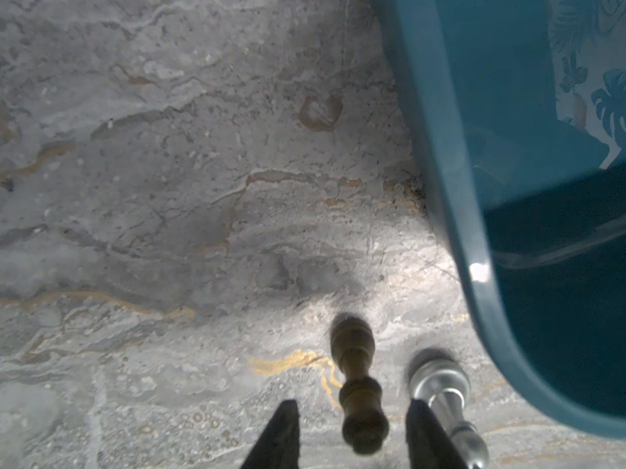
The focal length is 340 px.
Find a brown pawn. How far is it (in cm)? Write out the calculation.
Pixel: (351, 338)
Opposite edges: (350, 317), (368, 453)
Size in pixels = sqrt((368 - 350)^2 + (453 - 317)^2) = 137 px
Physical size: about 4.7 cm
Distance from the camera = focal length * physical size / size in pixels = 340 * 4.7 / 137 = 11.7 cm
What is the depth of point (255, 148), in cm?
11.3
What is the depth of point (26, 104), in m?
0.102
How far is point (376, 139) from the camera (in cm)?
11.6
